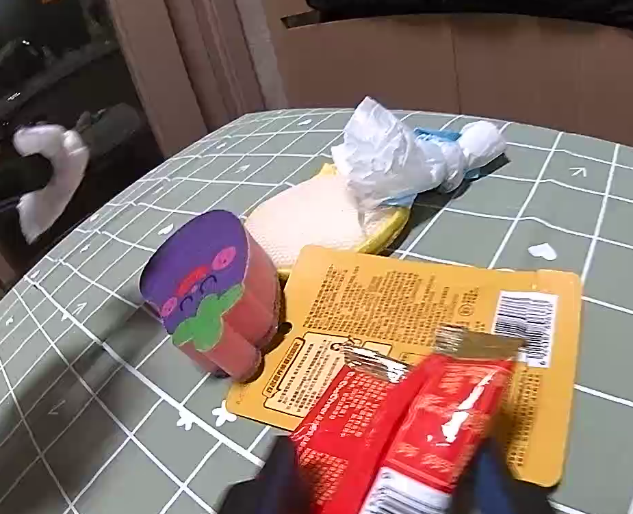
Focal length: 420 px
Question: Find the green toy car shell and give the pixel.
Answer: Green toy car shell not visible

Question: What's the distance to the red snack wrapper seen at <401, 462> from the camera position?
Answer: Roughly 3.6 in

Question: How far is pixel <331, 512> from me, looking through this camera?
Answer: Roughly 3.7 in

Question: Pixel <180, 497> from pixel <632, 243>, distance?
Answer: Roughly 9.8 in

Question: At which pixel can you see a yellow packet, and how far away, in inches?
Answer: <421, 311>, 6.8 in

